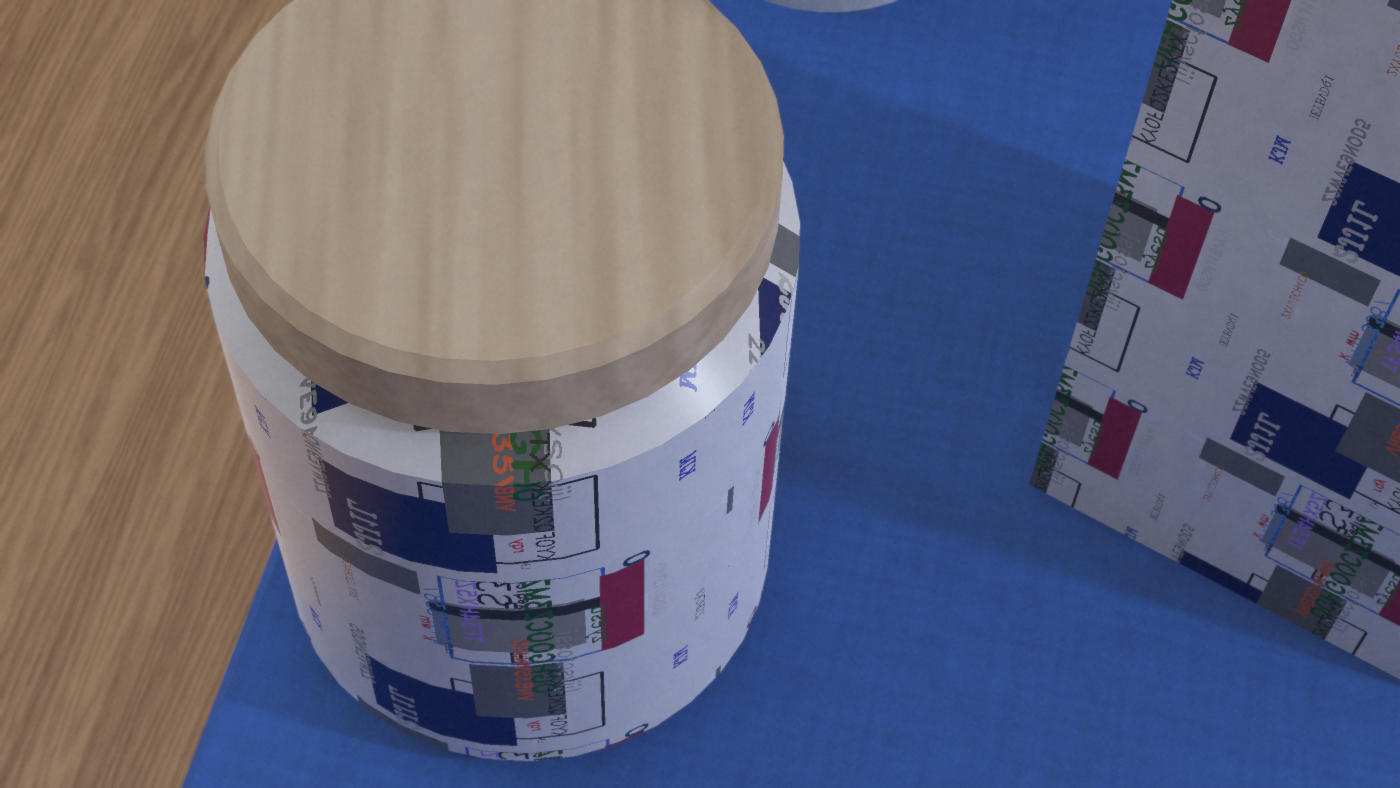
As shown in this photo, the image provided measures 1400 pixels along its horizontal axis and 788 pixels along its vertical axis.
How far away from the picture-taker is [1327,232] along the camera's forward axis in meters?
0.29

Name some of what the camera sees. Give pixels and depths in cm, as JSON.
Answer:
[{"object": "jar", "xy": [509, 350], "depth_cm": 25.7}]

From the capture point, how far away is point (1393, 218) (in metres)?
0.28

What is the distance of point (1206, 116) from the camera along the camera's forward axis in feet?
0.94

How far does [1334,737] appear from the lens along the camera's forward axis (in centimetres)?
35.3

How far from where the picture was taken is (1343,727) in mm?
354

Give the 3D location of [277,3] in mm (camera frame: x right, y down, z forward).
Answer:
(-269, -248, 1400)

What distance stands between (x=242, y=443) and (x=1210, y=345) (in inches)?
37.86

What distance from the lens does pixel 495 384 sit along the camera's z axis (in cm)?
25.7

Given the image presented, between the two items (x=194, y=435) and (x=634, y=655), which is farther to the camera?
(x=194, y=435)

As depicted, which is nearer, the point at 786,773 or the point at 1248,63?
the point at 1248,63

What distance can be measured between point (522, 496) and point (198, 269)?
105.4 cm

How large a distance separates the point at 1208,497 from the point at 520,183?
0.450ft

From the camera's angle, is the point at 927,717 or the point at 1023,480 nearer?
the point at 927,717

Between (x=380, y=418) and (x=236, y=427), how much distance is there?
985 mm

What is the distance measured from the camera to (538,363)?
0.842ft

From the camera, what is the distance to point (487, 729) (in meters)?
0.33

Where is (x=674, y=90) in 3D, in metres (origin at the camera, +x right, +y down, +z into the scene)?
(-0.003, -0.038, 0.279)
